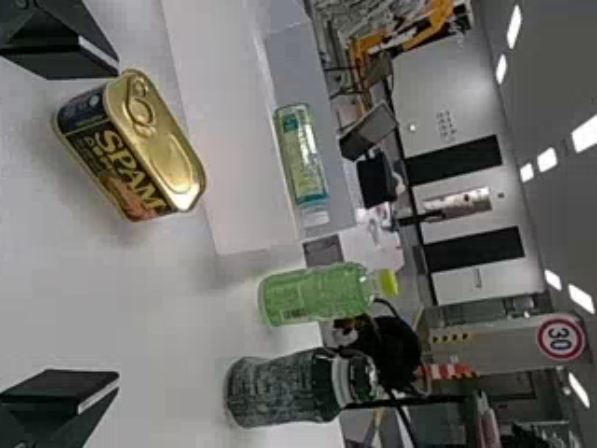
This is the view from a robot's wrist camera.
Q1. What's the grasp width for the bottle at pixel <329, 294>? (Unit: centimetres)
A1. Approximately 5.6 centimetres

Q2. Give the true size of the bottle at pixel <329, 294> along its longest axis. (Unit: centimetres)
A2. Approximately 15.4 centimetres

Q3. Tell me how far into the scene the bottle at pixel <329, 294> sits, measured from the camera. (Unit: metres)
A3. Approximately 0.442 metres

